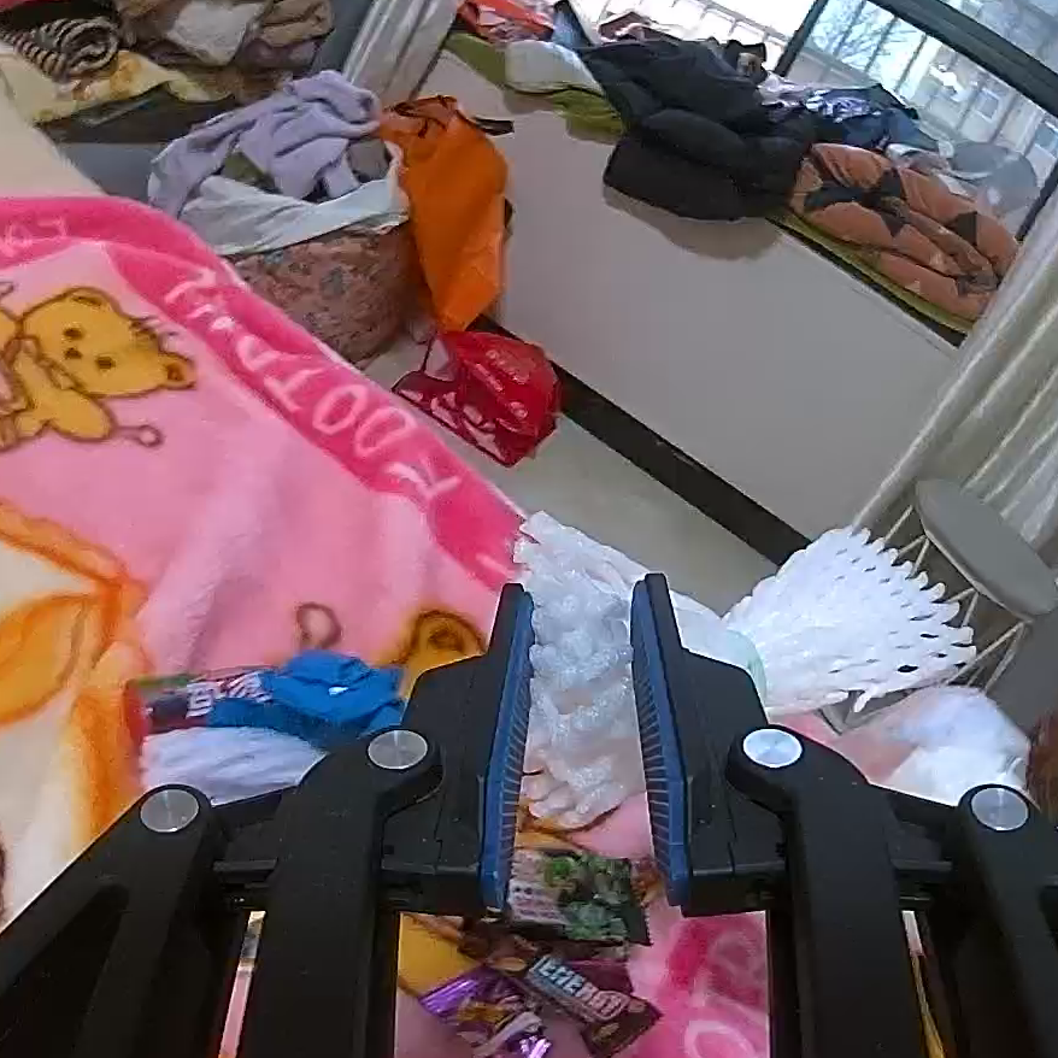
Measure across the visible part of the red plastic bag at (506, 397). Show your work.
Physical size ≈ 31.4 cm
Opposite edges: (432, 346), (552, 429)
Size in the image = √((552 − 432)² + (429 − 346)²) = 146 px
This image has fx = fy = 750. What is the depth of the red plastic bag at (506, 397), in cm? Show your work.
Distance from the camera = focal length × physical size ÷ size in the image = 750 × 31.4 ÷ 146 = 161.3 cm
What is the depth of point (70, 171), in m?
0.673
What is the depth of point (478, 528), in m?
0.451
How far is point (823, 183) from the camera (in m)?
1.409
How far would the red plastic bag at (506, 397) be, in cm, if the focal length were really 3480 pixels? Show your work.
Distance from the camera = focal length × physical size ÷ size in the image = 3480 × 31.4 ÷ 146 = 748.4 cm
